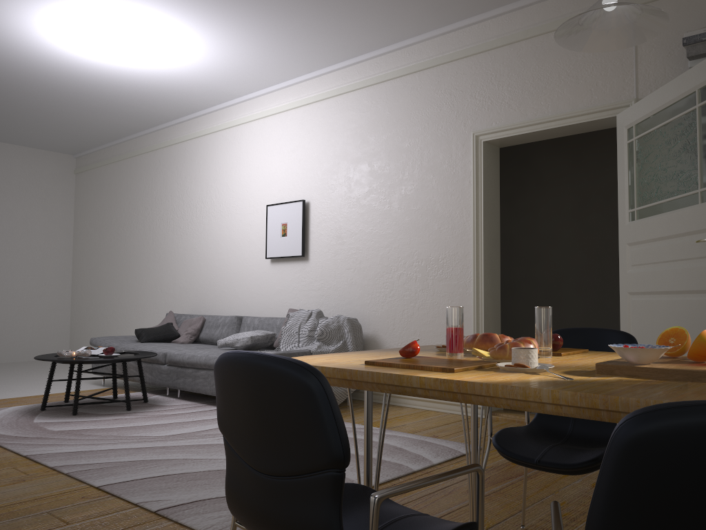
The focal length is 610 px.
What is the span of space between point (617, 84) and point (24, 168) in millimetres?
8547

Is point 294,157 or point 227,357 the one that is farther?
point 294,157

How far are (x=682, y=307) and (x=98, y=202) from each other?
8330 mm

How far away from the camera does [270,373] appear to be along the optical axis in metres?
1.06

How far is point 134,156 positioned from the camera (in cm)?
852

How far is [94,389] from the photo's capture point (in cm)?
618

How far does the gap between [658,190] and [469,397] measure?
296 cm

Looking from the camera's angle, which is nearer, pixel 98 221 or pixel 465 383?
pixel 465 383

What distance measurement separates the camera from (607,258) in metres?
7.55

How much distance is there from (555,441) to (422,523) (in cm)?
101

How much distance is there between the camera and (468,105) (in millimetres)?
4986

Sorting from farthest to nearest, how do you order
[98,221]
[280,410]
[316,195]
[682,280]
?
[98,221] > [316,195] > [682,280] > [280,410]

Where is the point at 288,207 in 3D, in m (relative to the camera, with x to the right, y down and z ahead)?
(-0.91, -0.60, 6.27)

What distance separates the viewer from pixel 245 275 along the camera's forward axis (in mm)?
6783

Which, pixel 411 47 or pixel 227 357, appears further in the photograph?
pixel 411 47

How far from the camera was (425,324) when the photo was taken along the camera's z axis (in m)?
5.16

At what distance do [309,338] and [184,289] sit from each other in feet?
9.57

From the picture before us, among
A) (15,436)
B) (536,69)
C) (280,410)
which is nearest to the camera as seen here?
(280,410)

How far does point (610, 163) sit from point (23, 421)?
6.75 metres

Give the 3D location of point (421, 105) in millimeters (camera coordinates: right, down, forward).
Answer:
(383, -1385, 5301)

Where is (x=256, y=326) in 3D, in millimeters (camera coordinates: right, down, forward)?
(-1199, 600, 6073)

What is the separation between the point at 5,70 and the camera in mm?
6153

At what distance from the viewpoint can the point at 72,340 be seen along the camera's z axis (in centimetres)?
952
